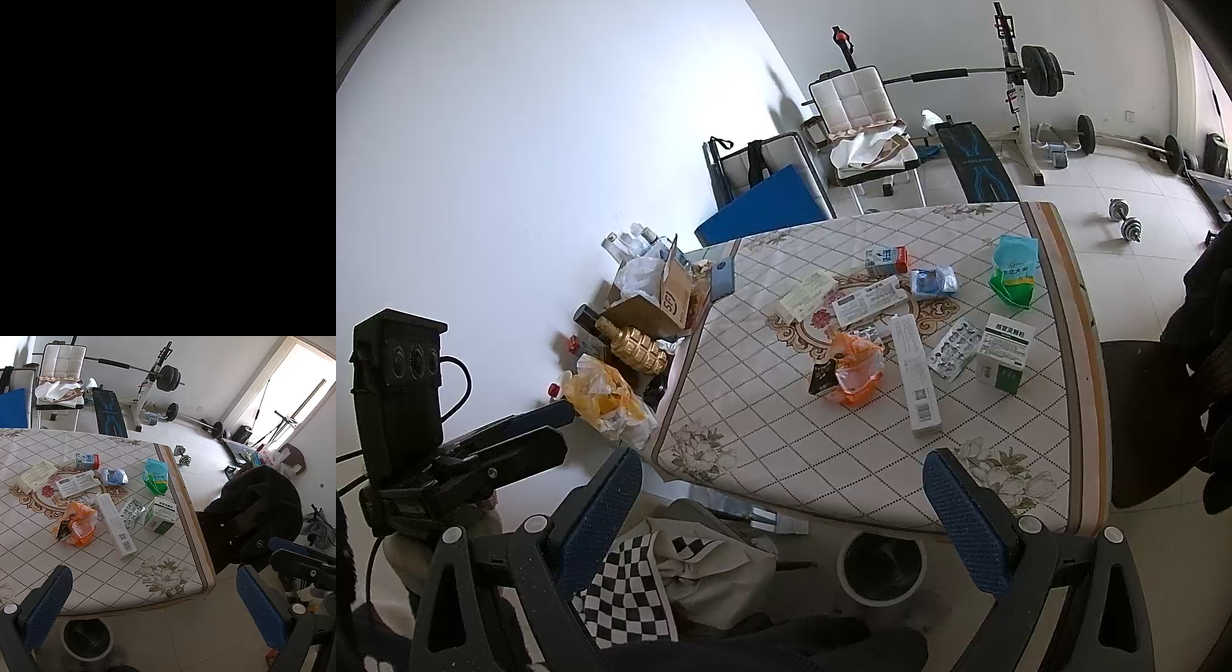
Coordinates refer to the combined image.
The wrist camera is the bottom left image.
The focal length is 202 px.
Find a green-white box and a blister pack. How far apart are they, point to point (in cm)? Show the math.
Green-white box: at (161, 514), depth ≈ 53.6 cm
Blister pack: at (132, 512), depth ≈ 60.1 cm
Gap in the image plane ≈ 8.4 cm
Depth gap = 60.1 - 53.6 = 6.5 cm
Distance = √(gap in the image plane² + depth gap²) = √(8.4² + 6.5²) = 10.6 cm
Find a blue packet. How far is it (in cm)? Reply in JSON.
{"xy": [114, 477], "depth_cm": 63.6}
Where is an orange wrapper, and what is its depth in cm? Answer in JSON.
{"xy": [77, 523], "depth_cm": 47.1}
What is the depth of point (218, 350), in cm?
200.0
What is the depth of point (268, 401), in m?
2.799
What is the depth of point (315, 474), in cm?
182.4
